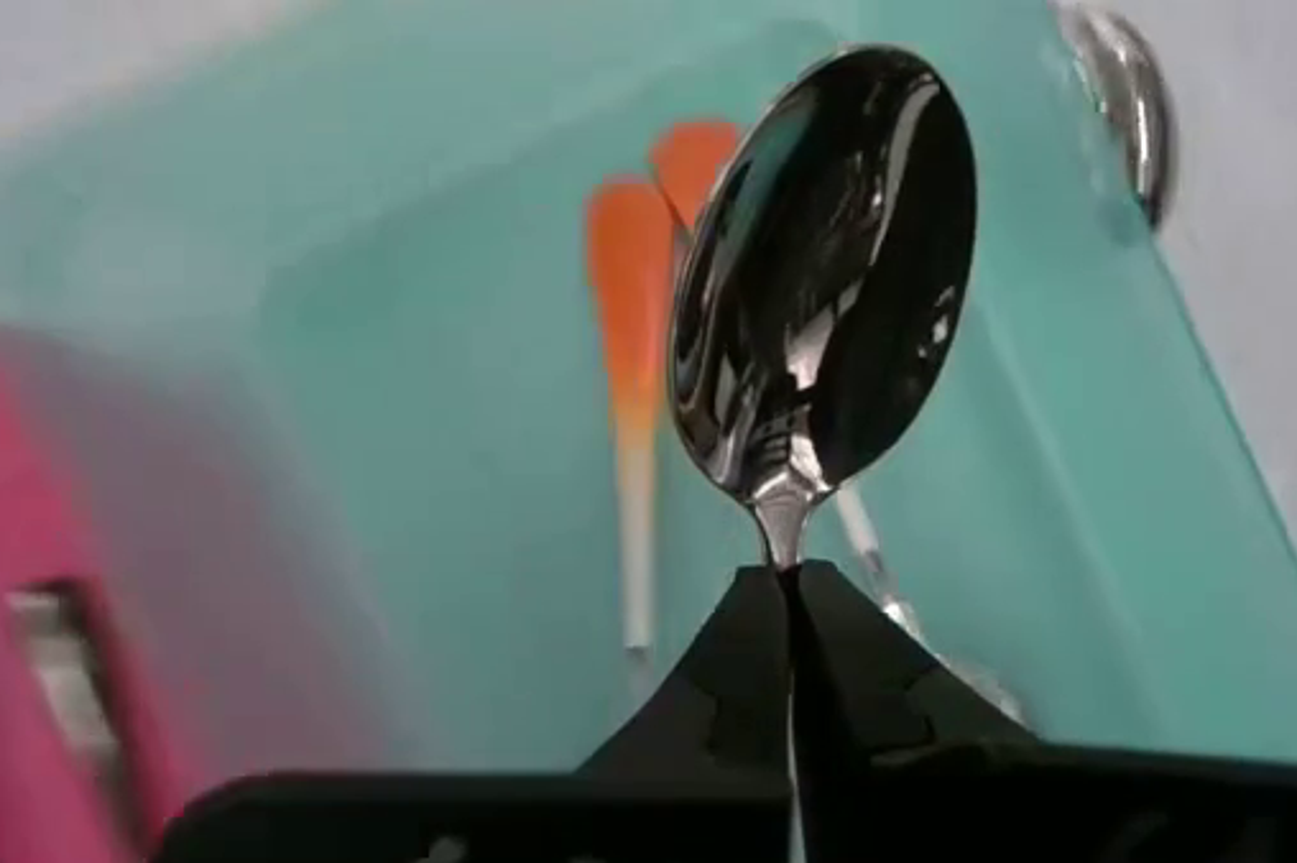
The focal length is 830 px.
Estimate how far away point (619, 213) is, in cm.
20.2
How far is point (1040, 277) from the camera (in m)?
0.201
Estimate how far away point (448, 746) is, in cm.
20.6
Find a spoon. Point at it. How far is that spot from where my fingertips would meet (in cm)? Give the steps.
Where the fingertips would meet: pixel (760, 604), depth ≈ 10.9 cm
Spoon: pixel (818, 302), depth ≈ 10.4 cm
Ahead = object depth − fingertip depth = 10.4 − 10.9 = -0.5 cm
Right of the fingertips ≈ 0.7 cm
Down from the fingertips ≈ -3.9 cm
Straight-line distance = √(ahead² + right² + down²) = √((-0.5)² + 0.7² + (-3.9)²) = 4.0 cm
